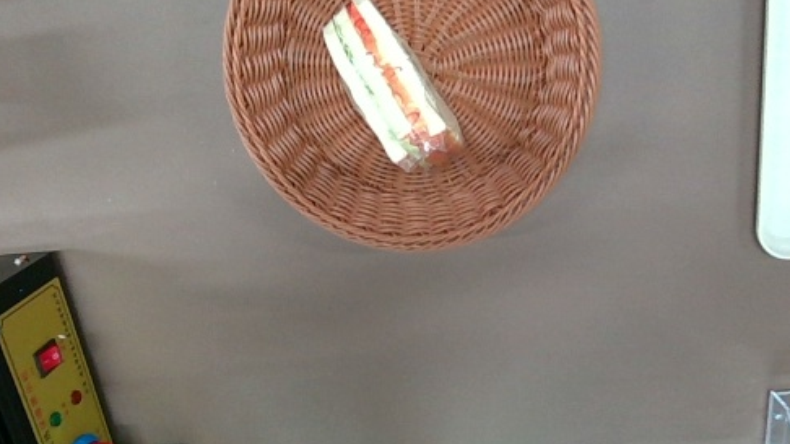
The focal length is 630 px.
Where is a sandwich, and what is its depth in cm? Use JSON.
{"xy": [392, 100], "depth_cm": 45.2}
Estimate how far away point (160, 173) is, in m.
0.583
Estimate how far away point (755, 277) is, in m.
0.604
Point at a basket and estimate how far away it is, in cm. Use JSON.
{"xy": [295, 165], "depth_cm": 54.2}
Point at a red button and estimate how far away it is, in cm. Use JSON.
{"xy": [51, 358], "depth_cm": 59.4}
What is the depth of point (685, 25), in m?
0.523
